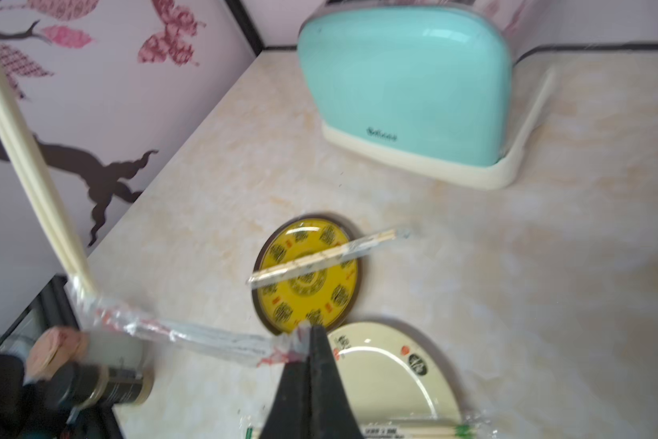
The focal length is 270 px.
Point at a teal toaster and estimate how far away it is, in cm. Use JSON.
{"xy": [406, 61], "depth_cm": 24.8}
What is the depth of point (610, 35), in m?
0.379
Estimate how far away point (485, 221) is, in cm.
30.2
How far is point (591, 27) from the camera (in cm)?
38.4
